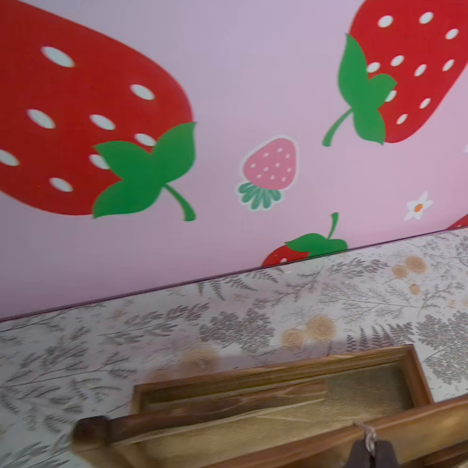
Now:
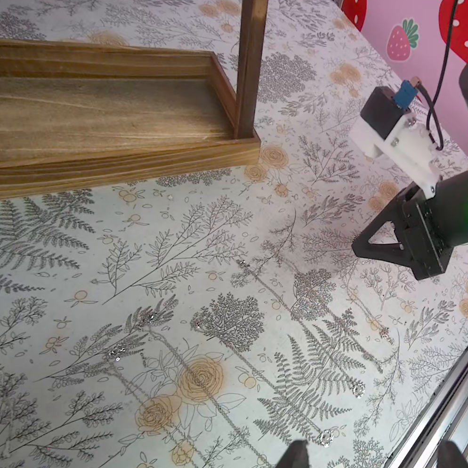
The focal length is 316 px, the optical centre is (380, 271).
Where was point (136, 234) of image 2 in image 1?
out of view
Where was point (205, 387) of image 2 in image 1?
out of view
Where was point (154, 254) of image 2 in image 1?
out of view
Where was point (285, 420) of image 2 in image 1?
out of view
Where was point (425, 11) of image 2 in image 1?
out of view
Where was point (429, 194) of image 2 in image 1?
out of view
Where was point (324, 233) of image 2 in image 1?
out of view
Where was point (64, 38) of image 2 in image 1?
[287, 329]
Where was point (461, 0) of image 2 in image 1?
out of view
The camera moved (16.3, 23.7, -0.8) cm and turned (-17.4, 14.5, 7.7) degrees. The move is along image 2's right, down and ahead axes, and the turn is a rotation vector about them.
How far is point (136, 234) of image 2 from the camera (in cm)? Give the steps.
Same point in image 1: out of view, so can't triangulate
Depth ≈ 31.9 cm
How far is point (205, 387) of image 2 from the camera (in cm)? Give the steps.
Same point in image 1: out of view, so can't triangulate
Depth ≈ 29.0 cm
